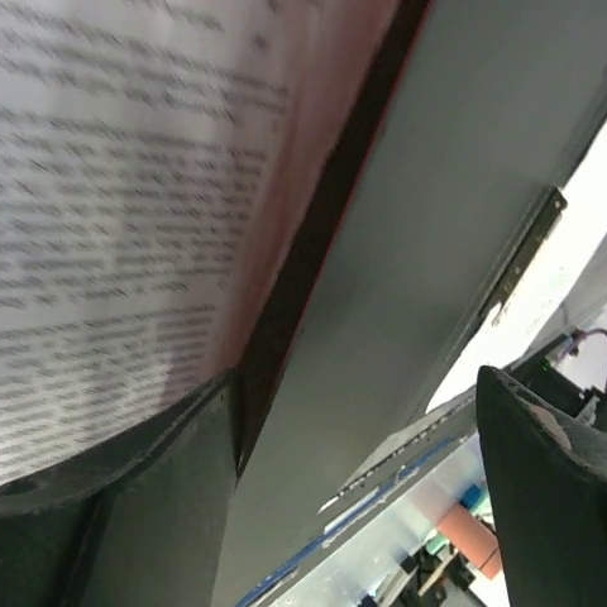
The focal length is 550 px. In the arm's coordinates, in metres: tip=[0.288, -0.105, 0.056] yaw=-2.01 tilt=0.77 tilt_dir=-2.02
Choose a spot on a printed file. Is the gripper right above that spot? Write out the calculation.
Printed file: pixel (12, 228)
Spot straight below the gripper: (252, 281)
Offset right in the image ≈ -0.049 m
Offset up in the image ≈ 0.055 m
Image right, in the arm's axes = (cos(yaw), sin(yaw)) = (cos(-2.01), sin(-2.01)) = (-0.425, -0.905)
Image up, in the arm's axes = (-sin(yaw), cos(yaw)) = (0.905, -0.425)
Move = offset right × image right + offset up × image up = -0.049 × (-0.425, -0.905) + 0.055 × (0.905, -0.425) = (0.071, 0.021) m
Goal = tip + move = (0.288, -0.105) + (0.071, 0.021) = (0.359, -0.084) m
Length of the move = √(0.071² + 0.021²) = 0.074 m
Lined up (within 0.02 m)? 0.074 ≥ 0.02, so no
